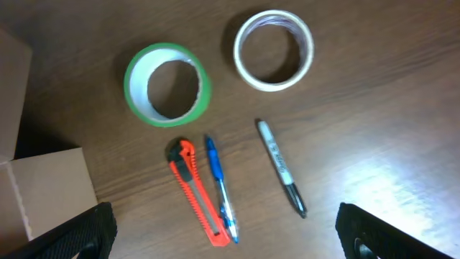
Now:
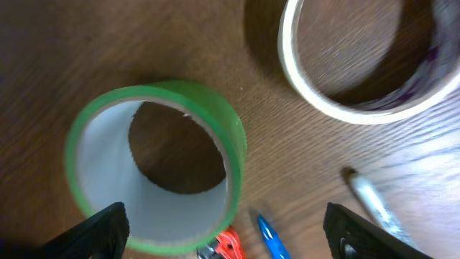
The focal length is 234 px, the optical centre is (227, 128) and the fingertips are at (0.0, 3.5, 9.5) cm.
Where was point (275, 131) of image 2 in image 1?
[226, 92]
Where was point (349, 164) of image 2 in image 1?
[260, 116]
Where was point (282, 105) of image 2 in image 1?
[232, 81]
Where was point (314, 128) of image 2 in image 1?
[245, 94]
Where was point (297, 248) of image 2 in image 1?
[226, 163]
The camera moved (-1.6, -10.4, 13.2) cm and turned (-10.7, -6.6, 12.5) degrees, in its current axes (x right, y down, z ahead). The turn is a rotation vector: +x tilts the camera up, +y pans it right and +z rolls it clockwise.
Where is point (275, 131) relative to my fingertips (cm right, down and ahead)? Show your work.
Match in image 1: (226, 92)
Lens distortion: small
Corrected for the turn = (226, 92) rotated by (10.7, 6.6, -12.5) degrees = (240, 44)
Parallax in y = 44 - 131 = -87 px
Pixels from centre = 44 - 128 = -84 px
Depth = (focal length * move down - pixels from centre * move ahead) / parallax = (234 * (-10.4) - (-84) * 13.2) / (-87) = (-2433.6 - (-1108.8)) / (-87) = -1324.8 / (-87) = 15.2 cm
Right of the camera = (x - centre x) * depth / focal length = (275 - 227) * 15.2 / 234 = 3.1 cm
Down from the camera = (y - centre y) * depth / focal length = (131 - 128) * 15.2 / 234 = 0.2 cm
From the fingertips = (right, down, depth) - fingertips = (3.1, 0.2, 15.2) - (0.0, 3.5, 9.5) = (3.1, -3.3, 5.7) cm
Is that point where the fingertips would close? no
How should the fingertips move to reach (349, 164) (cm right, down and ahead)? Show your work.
Match in image 1: (260, 116)
Lens distortion: small
Corrected for the turn = (260, 116) rotated by (10.7, 6.6, -12.5) degrees = (281, 60)
Parallax in y = 60 - 164 = -104 px
Pixels from centre = 60 - 128 = -68 px
Depth = (focal length * move down - pixels from centre * move ahead) / parallax = (234 * (-10.4) - (-68) * 13.2) / (-104) = (-2433.6 - (-897.6)) / (-104) = -1536 / (-104) = 14.8 cm
Right of the camera = (x - centre x) * depth / focal length = (349 - 227) * 14.8 / 234 = 7.7 cm
Down from the camera = (y - centre y) * depth / focal length = (164 - 128) * 14.8 / 234 = 2.3 cm
From the fingertips = (right, down, depth) - fingertips = (7.7, 2.3, 14.8) - (0.0, 3.5, 9.5) = (7.7, -1.2, 5.3) cm
Is that point where the fingertips would close? no
